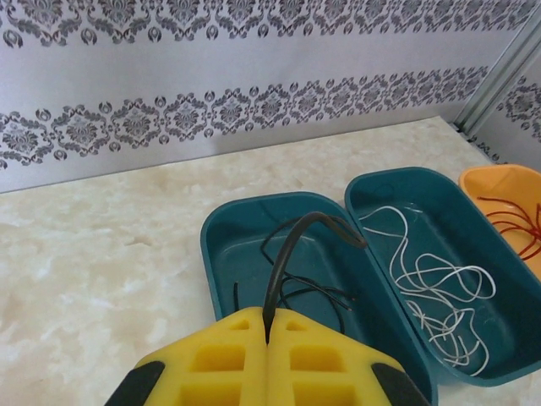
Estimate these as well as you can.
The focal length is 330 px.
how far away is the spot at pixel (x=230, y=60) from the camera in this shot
38.3 cm
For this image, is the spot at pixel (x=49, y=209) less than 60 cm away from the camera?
yep
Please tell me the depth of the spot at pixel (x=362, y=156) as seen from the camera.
53.5 cm
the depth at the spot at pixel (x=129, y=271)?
35.3 cm
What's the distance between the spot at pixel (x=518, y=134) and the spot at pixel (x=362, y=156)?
33.1 cm
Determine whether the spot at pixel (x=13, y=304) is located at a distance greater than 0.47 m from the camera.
nope
